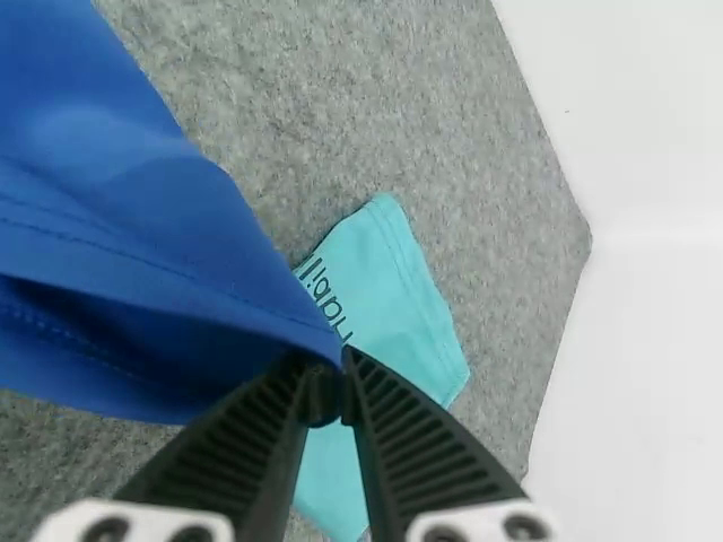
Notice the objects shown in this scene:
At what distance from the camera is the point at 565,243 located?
587 mm

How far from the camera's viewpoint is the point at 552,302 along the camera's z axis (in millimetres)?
563

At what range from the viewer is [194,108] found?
0.809 ft

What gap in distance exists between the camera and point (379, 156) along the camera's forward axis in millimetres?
346

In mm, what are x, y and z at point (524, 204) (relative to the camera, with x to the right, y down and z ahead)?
(151, -66, 508)

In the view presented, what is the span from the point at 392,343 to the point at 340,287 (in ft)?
0.192

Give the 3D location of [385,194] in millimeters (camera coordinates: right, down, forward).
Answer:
(8, -47, 310)

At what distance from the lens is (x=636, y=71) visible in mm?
453

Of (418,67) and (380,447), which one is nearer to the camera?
(380,447)

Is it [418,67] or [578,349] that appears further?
[578,349]

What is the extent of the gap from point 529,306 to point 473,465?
455mm

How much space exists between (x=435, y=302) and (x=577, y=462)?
0.283m

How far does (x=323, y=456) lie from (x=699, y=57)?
0.430 meters

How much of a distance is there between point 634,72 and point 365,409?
0.467 metres

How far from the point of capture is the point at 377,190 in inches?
13.61

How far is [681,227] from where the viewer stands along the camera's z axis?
0.579 meters

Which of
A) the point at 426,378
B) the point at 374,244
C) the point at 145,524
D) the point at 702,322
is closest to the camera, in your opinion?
the point at 145,524

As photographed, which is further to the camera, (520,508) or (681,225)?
(681,225)

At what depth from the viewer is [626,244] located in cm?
62.2

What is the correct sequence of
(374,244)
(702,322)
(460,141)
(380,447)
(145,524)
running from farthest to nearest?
(702,322), (460,141), (374,244), (380,447), (145,524)

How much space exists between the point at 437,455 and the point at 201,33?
0.236 m

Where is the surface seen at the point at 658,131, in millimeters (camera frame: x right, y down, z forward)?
(276, -135, 494)

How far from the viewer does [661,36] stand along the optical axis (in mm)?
419
